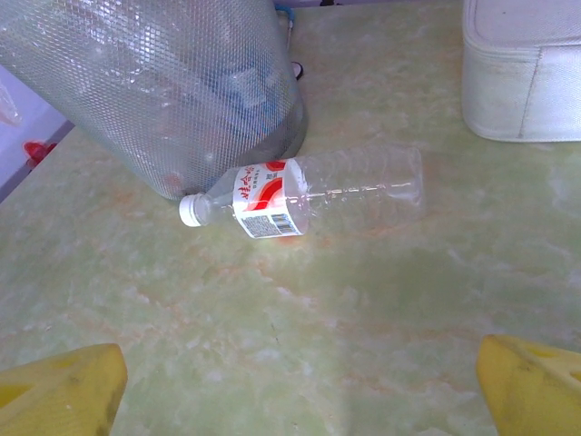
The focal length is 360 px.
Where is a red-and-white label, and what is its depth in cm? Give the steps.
Location: (260, 211)
Endpoints: (257, 165), (270, 236)
Apparent size = √((270 - 257)² + (236 - 165)²) = 72 px
Actual size ≈ 6.5 cm
Distance = focal length · actual size / apparent size = 360 · 6.5 / 72 = 32.5 cm
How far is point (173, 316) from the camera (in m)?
0.34
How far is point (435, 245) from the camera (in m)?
0.29
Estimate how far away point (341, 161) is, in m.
0.29
